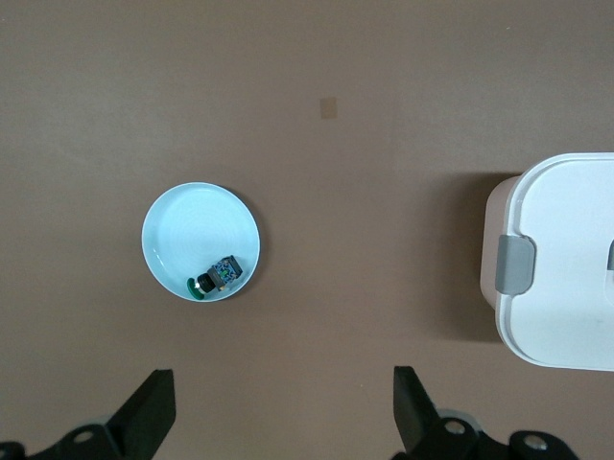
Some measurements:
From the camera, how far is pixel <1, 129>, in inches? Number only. 23
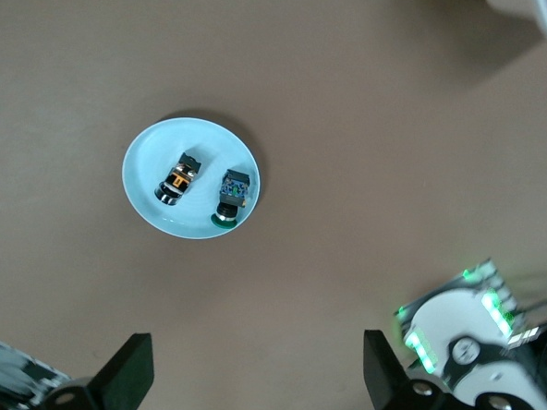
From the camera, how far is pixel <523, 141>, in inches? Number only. 20
